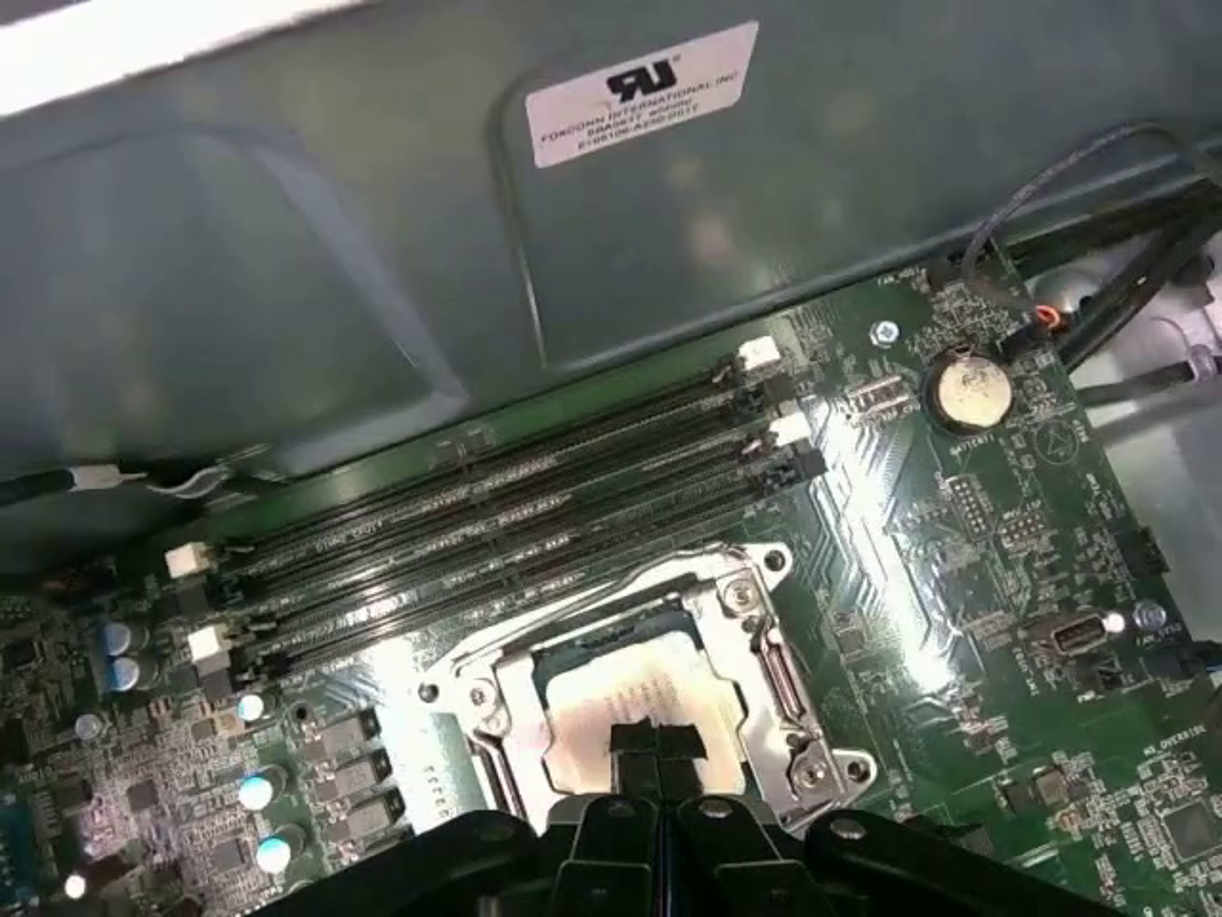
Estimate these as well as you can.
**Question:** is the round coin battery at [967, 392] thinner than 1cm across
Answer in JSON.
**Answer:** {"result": false}

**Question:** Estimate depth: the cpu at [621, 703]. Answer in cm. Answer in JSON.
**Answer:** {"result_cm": 18.6}

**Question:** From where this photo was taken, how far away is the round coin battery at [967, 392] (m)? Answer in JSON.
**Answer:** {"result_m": 0.201}

